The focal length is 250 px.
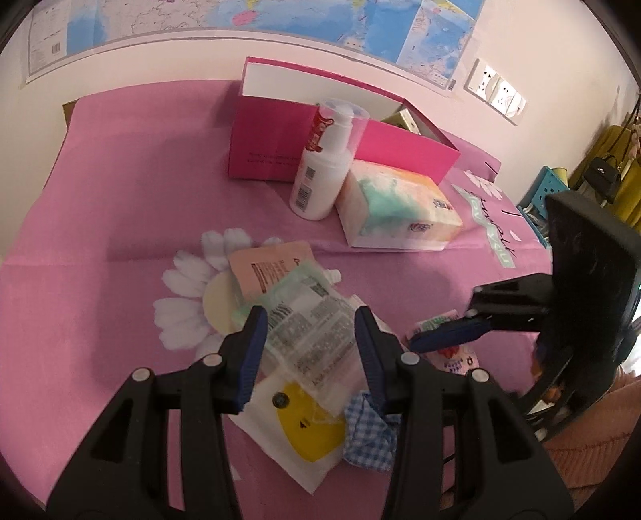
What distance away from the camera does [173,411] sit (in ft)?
0.367

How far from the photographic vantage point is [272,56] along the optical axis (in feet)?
0.991

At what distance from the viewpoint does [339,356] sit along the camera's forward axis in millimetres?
146

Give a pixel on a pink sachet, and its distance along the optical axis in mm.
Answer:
(269, 268), 179 mm

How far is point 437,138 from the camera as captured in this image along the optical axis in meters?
0.301

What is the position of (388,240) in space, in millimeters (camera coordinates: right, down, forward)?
(74, -10, 226)

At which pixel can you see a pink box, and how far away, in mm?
(281, 140), 218 mm

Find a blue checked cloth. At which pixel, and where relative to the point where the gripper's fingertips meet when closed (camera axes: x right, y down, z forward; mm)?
(369, 436), offset (33, 71, -22)

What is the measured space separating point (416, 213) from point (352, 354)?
0.137m

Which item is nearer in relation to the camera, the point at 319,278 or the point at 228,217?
the point at 319,278

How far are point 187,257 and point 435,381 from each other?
0.186 meters

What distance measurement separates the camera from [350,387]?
0.462 ft

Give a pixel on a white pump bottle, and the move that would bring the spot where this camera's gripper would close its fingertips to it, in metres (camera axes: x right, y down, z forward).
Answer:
(321,172), offset (0.008, -0.101, 0.069)

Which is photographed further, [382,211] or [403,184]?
[403,184]

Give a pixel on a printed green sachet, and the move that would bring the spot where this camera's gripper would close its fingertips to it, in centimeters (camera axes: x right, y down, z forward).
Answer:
[309, 320], offset (-0.1, 1.0, 2.4)

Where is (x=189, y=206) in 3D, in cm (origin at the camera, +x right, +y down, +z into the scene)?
(-11.6, -4.3, 21.2)

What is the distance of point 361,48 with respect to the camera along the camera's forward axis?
1.001ft

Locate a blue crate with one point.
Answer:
[549, 188]

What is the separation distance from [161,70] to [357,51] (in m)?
0.331

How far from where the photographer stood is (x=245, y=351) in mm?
80

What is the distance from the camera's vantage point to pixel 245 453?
0.354ft

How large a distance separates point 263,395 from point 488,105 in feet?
2.238

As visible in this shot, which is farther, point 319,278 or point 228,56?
point 228,56
